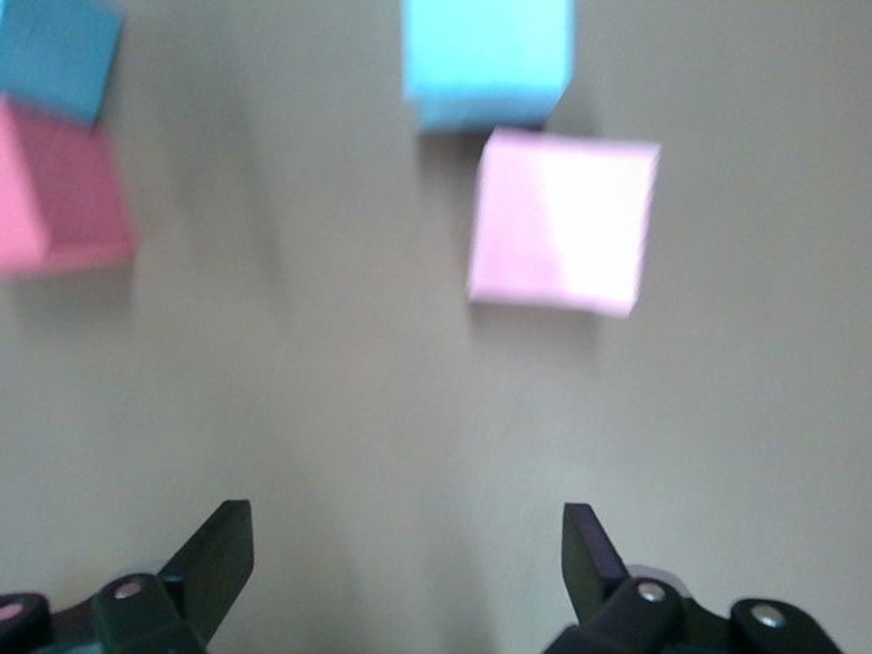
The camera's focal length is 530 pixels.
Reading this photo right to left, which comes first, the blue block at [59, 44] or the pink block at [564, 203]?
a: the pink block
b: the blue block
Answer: a
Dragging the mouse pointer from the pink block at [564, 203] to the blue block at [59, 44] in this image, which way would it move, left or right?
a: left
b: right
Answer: a
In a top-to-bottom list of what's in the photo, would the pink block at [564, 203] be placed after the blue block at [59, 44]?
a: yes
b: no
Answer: a
